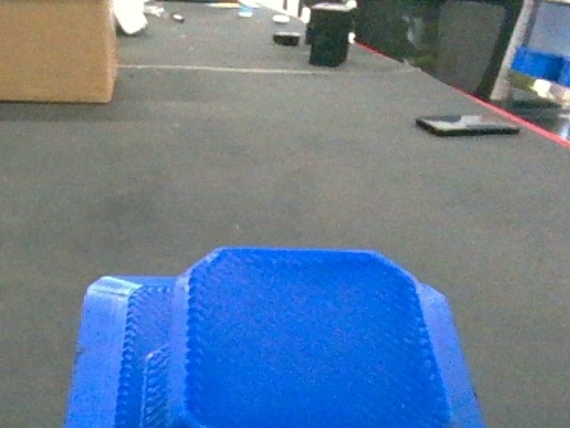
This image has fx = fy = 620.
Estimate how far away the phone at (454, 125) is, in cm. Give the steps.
Actual size ≈ 18.0 cm
Opposite edges: (419, 125), (518, 125)
Size in the image = 518 − 419 = 99 px
Distance from the camera = focal length × actual size ÷ size in the image = 620 × 18.0 ÷ 99 = 112.7 cm
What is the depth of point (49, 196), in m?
0.749
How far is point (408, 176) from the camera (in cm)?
87.2
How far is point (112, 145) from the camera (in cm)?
93.0
